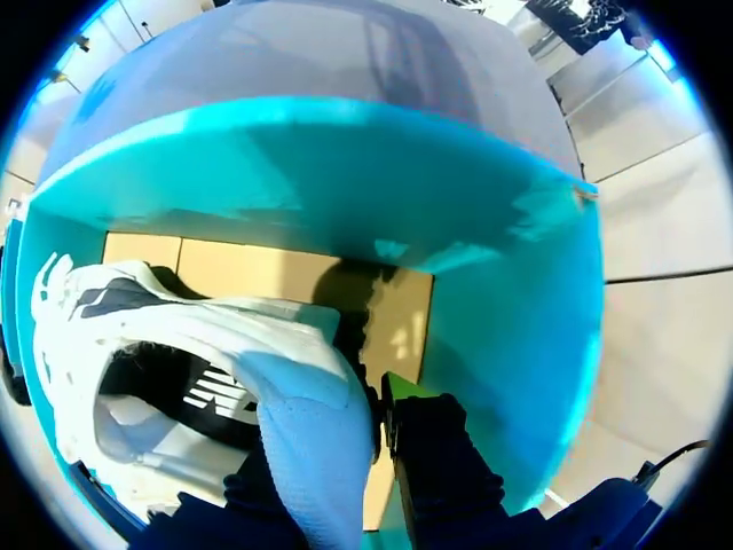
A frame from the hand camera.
Is the spot at pixel (352, 174) in front of the spot at pixel (472, 237), as seen from the camera?
yes
Is the spot at pixel (498, 94) in front of the spot at pixel (373, 209), as seen from the camera?
no
Is the spot at pixel (394, 258) in front of the spot at pixel (347, 203), as seen from the camera?
no
how far is it the spot at pixel (373, 209) to the spot at pixel (478, 262)
Use cm. No need to be exact.
Roughly 7 cm.
The spot at pixel (478, 262) is how far from the camera (cm)? No need to be exact.
The depth is 11 cm.
